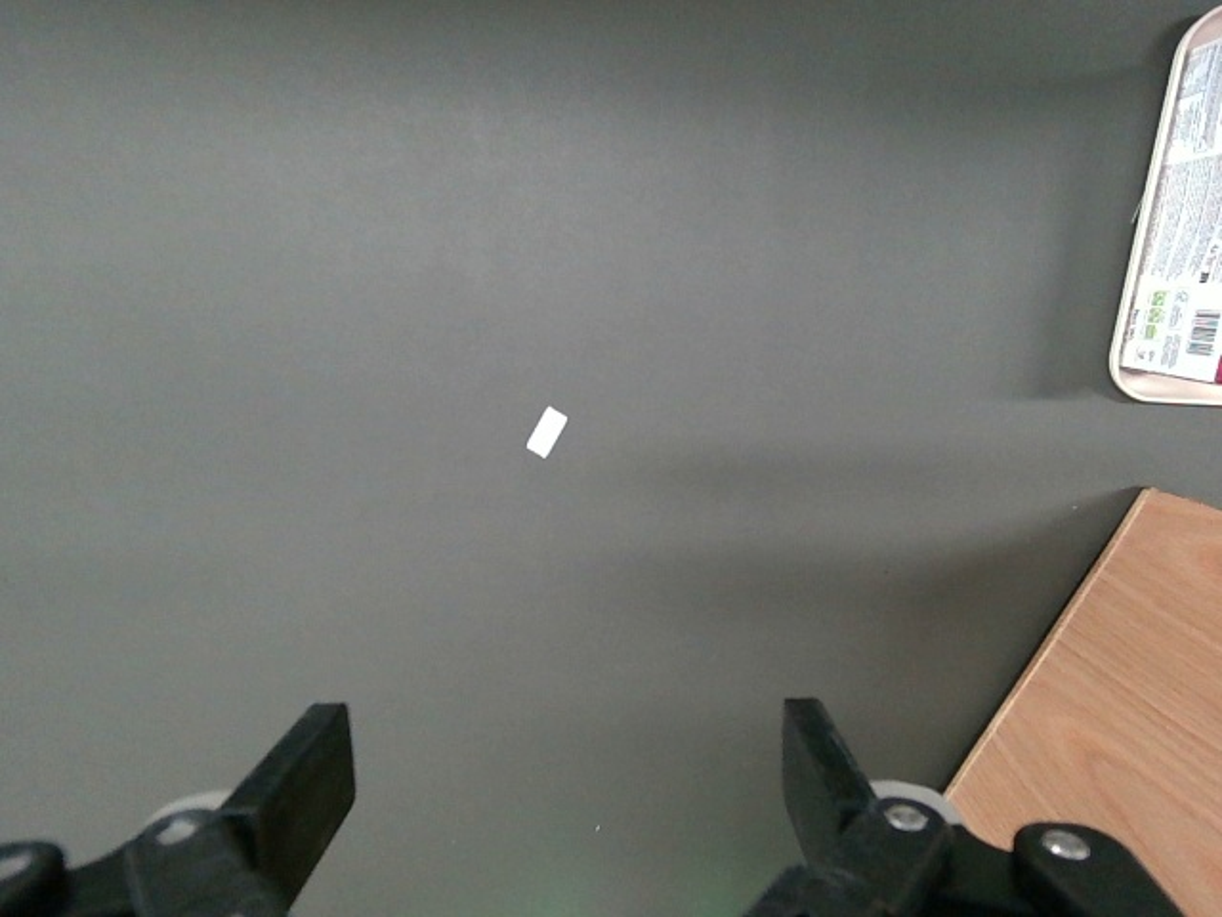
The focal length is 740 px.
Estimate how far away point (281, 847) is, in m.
0.11
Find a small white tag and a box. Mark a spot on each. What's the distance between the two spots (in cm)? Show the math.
Small white tag: at (548, 434), depth ≈ 56.2 cm
Box: at (1180, 230), depth ≈ 47.9 cm
Gap across the image ≈ 43.8 cm
Depth gap = 56.2 - 47.9 = 8.3 cm
Total distance = √(gap across the image² + depth gap²) = √(43.8² + 8.3²) = 44.6 cm
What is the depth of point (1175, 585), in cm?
51.1
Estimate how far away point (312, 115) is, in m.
0.50
